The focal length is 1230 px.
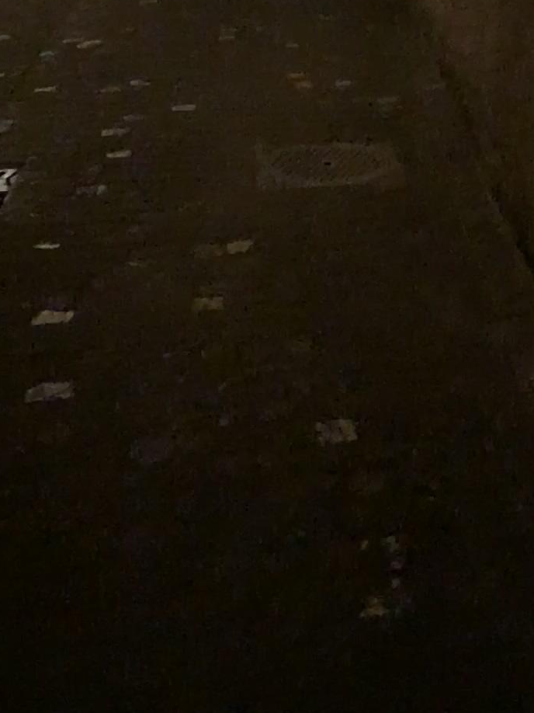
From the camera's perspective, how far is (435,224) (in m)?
3.81

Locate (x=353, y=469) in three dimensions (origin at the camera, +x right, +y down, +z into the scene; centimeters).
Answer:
(17, 23, 253)

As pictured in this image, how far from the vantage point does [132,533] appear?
2.37 metres

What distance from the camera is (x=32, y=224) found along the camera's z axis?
13.0ft

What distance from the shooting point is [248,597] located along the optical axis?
218cm

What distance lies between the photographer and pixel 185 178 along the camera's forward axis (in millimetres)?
4306

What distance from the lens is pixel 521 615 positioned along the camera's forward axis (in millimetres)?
2096

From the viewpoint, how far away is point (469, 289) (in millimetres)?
3327

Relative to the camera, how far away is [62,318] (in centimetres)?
328

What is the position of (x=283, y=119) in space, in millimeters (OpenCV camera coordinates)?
(65, -948, 4893)

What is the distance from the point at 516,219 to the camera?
363 centimetres

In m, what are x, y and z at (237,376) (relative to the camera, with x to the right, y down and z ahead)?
(-0.07, 0.04, 2.93)
